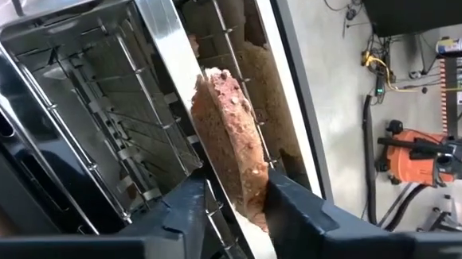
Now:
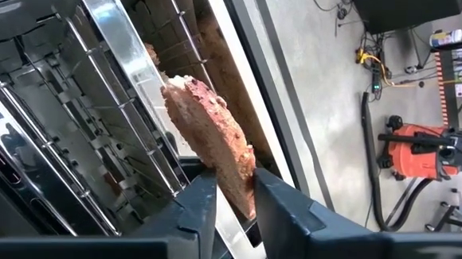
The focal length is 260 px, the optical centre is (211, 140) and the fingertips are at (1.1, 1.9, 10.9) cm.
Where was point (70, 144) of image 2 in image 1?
[97, 154]
